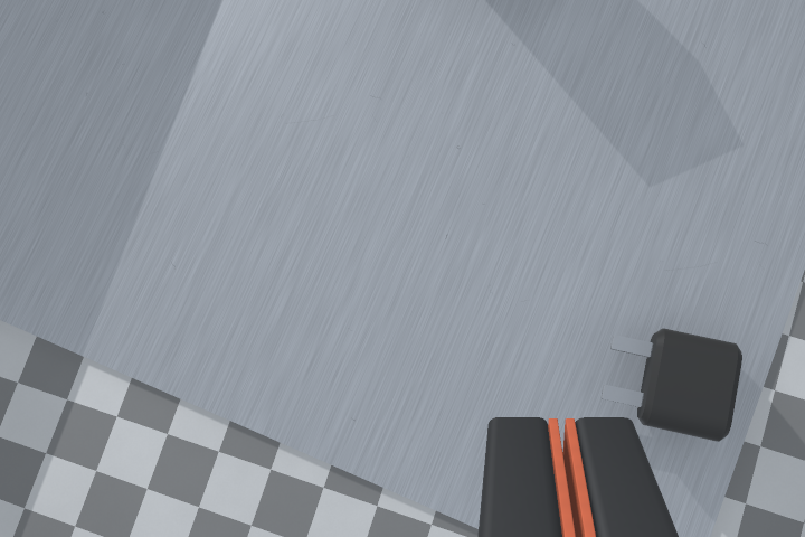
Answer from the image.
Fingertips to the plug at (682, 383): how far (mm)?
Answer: 253mm
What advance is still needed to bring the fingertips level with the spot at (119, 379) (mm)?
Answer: 235mm
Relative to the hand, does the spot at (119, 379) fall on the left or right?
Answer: left
